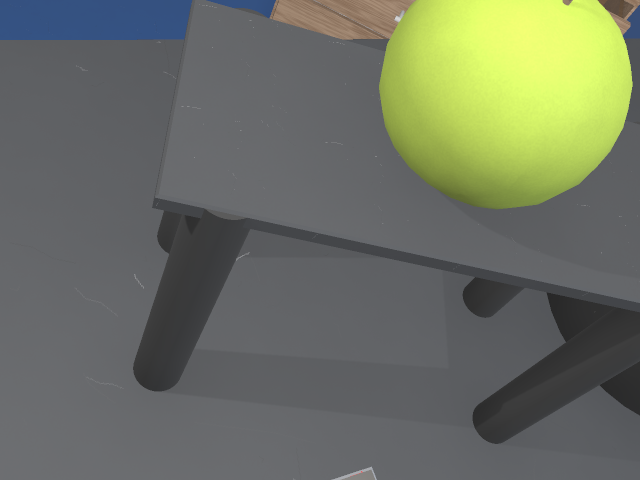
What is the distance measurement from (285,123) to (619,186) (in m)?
0.145

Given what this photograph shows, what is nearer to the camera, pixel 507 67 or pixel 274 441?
pixel 507 67

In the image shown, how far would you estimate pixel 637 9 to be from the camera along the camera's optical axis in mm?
2405

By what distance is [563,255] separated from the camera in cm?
28.6

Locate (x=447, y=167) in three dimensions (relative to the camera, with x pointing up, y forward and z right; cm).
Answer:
(2.3, 24.3, 4.1)

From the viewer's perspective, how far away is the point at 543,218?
293mm

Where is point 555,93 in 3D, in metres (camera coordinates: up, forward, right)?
(0.043, 0.224, 0.069)

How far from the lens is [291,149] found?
10.62 inches

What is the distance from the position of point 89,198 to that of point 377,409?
0.630ft

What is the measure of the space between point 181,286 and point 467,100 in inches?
5.00

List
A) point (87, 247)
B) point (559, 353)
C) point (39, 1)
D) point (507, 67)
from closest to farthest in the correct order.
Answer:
point (507, 67)
point (559, 353)
point (87, 247)
point (39, 1)

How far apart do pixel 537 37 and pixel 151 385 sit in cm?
23.9

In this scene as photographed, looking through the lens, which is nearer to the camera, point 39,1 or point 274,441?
point 274,441

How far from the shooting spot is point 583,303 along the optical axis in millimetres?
452

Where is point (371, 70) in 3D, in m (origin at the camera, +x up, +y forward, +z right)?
(0.068, 0.305, 0.021)

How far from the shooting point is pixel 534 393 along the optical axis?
0.371 m

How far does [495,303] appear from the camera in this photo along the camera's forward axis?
444 mm

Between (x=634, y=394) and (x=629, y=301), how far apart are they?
187mm

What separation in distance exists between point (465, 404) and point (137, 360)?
0.596 ft

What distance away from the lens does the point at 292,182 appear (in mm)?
262

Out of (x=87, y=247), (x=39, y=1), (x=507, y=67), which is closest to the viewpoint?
(x=507, y=67)

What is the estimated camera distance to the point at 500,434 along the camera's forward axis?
15.96 inches

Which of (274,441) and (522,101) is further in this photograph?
(274,441)
